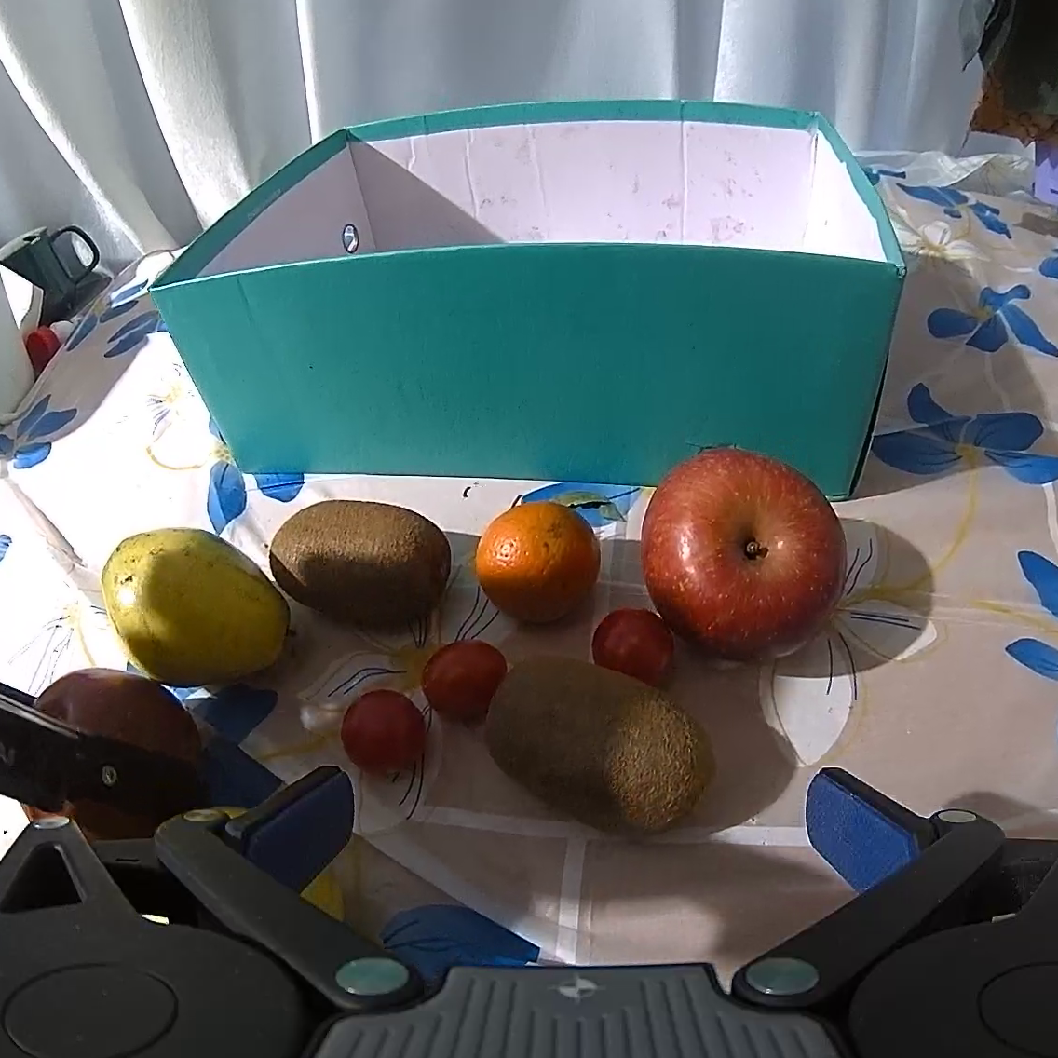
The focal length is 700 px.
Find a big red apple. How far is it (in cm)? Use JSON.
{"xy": [743, 563], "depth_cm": 20.0}
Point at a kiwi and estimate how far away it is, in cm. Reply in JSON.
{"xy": [597, 745], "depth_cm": 18.6}
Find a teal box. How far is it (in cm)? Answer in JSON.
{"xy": [532, 373], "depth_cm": 24.0}
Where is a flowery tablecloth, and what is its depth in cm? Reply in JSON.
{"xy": [1035, 726], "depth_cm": 20.5}
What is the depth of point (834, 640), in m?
0.23
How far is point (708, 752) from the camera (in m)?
0.19
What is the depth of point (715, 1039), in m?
0.05
